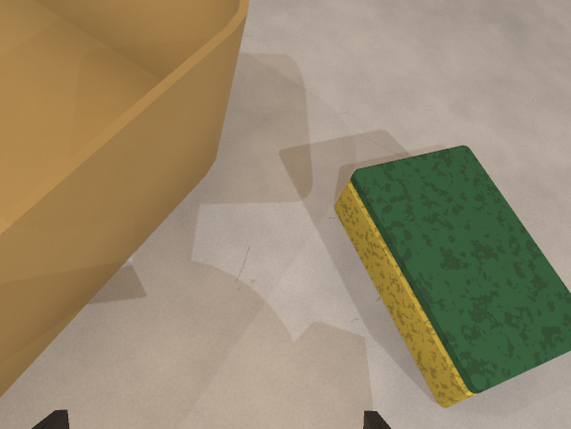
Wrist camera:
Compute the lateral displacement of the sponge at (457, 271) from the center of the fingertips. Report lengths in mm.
right 82 mm

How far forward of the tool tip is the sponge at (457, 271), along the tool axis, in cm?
about 7.9 cm

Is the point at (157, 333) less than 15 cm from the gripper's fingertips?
yes

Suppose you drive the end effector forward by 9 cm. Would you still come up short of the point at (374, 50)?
yes

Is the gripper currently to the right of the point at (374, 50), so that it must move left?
no

